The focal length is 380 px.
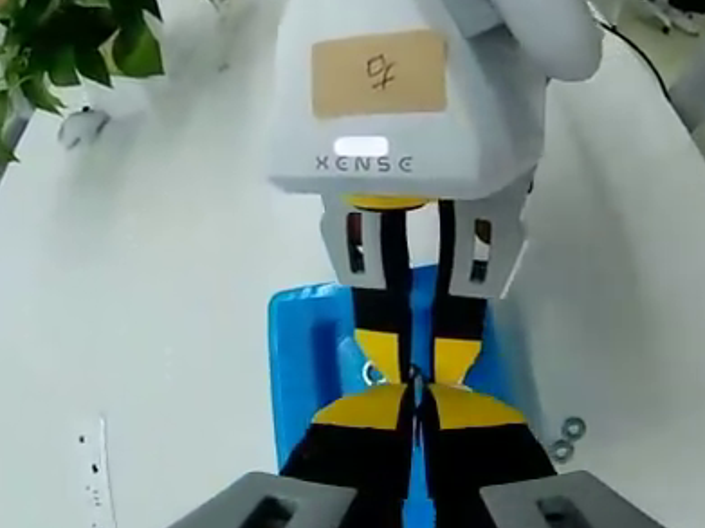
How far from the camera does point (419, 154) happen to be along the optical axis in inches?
2.54

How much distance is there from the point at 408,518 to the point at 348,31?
24.1 cm

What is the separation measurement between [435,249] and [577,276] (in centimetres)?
10.1

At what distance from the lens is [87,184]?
425 mm

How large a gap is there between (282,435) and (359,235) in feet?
0.379

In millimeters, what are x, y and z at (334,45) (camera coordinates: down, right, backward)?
(-40, -5, -63)

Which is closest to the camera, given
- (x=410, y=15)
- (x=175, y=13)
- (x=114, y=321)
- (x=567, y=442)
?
(x=410, y=15)

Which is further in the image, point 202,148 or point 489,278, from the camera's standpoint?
point 202,148

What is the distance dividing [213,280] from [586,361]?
281 millimetres

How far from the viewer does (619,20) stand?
1161 millimetres

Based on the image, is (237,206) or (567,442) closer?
(567,442)

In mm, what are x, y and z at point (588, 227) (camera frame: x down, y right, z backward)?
(-22, 166, -231)

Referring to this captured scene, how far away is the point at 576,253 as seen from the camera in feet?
0.748

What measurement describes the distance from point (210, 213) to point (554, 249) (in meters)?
0.288

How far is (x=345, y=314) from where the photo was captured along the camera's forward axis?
0.247 meters

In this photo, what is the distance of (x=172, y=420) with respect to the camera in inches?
10.39

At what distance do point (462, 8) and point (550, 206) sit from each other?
0.745ft

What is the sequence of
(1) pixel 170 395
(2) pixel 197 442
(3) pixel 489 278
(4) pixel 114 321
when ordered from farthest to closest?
1. (4) pixel 114 321
2. (1) pixel 170 395
3. (2) pixel 197 442
4. (3) pixel 489 278

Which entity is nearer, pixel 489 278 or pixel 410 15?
pixel 410 15

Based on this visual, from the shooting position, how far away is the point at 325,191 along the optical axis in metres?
0.078

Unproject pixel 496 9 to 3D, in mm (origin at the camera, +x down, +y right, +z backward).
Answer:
(-45, 25, -53)

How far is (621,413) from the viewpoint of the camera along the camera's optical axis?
0.181 m

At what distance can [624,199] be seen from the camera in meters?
0.229
